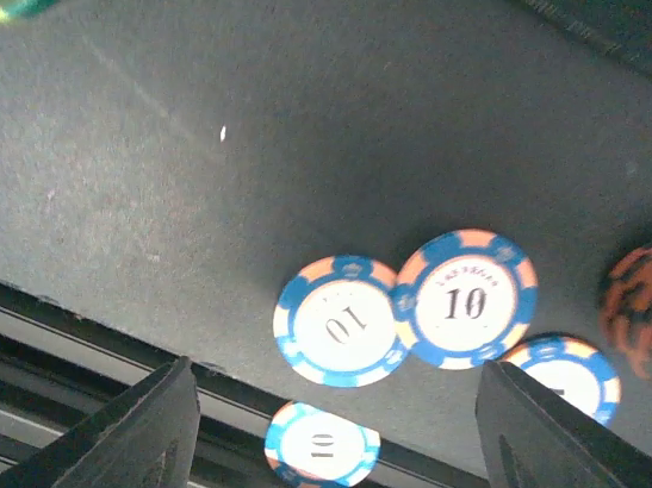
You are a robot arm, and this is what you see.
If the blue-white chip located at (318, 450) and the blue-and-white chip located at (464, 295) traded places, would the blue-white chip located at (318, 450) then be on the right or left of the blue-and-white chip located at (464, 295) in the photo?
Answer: right
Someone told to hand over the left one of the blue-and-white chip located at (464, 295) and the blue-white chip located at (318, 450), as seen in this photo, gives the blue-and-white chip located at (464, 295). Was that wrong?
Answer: yes
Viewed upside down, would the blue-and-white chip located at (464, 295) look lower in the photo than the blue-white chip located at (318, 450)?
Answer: yes
